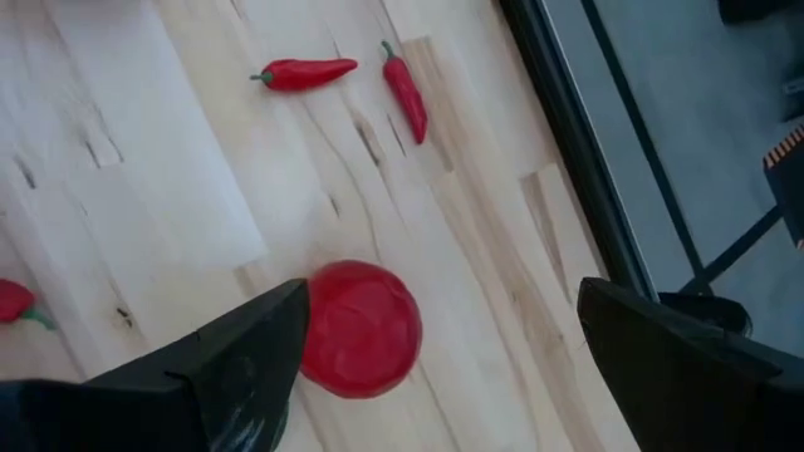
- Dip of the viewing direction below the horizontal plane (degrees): 66 degrees
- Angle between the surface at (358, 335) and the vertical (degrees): 71 degrees
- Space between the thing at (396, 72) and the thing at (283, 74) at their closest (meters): 0.021 metres
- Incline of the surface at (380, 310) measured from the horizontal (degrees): 20 degrees
